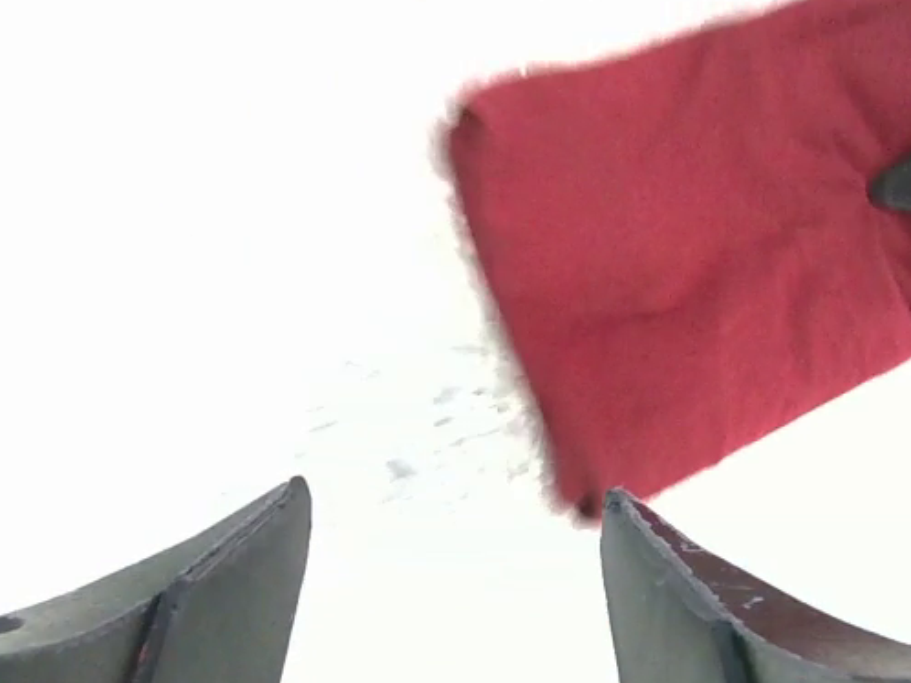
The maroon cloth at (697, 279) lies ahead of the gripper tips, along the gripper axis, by 19.5 centimeters.
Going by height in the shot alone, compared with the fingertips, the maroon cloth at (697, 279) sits higher.
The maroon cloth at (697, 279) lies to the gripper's right.
